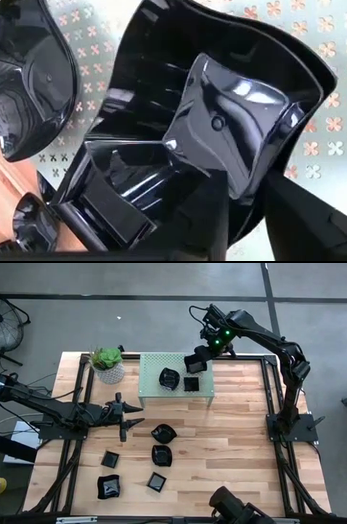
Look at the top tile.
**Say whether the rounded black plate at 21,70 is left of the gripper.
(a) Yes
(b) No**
(a) Yes

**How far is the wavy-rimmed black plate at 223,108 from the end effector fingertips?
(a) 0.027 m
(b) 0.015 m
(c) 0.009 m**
(a) 0.027 m

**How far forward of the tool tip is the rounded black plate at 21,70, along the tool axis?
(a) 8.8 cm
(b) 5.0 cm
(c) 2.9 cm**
(a) 8.8 cm

